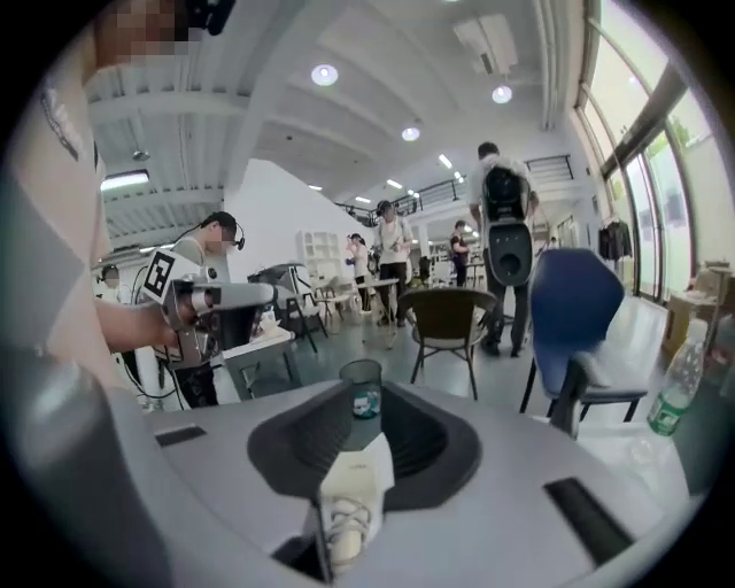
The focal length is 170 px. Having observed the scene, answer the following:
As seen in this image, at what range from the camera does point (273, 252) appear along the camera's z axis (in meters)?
3.076

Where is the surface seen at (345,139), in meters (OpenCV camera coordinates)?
(-0.856, -5.356, 4.745)

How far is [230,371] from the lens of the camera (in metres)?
0.764

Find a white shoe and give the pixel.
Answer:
[350,500]

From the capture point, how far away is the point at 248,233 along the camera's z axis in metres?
2.638

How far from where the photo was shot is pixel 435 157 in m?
5.313

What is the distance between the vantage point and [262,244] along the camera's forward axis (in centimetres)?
287.6

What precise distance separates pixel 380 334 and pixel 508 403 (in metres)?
1.584

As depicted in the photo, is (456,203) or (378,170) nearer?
(456,203)

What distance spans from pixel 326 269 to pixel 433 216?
3.983m

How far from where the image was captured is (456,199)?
504.8 cm

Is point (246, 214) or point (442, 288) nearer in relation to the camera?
point (442, 288)

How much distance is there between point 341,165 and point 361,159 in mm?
869

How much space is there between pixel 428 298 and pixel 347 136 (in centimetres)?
670.3

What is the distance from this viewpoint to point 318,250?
3.970m

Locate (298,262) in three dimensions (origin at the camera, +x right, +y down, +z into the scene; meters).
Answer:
(-1.080, -0.495, 2.468)

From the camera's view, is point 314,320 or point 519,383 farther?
point 314,320

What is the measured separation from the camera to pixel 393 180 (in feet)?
20.470
